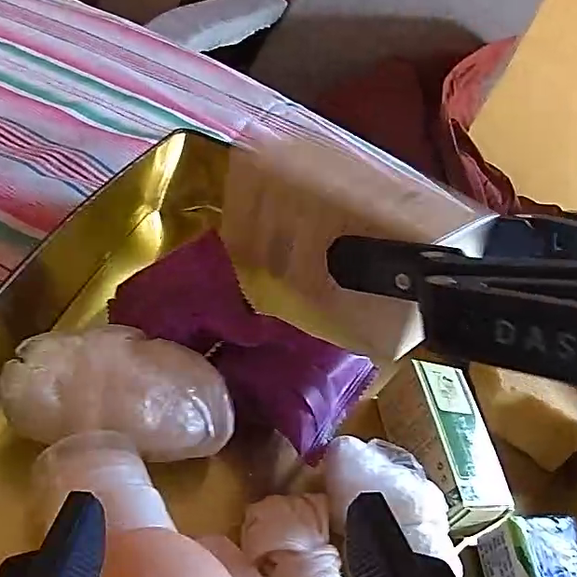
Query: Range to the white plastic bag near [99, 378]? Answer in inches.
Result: That's 6.7 inches.
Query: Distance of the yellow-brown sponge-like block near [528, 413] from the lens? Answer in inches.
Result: Its depth is about 10.1 inches.
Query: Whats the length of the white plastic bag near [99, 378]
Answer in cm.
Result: Best guess, 7.4 centimeters.
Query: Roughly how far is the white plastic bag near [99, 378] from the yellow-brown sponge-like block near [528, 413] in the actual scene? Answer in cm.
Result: The distance is about 21.0 centimeters.
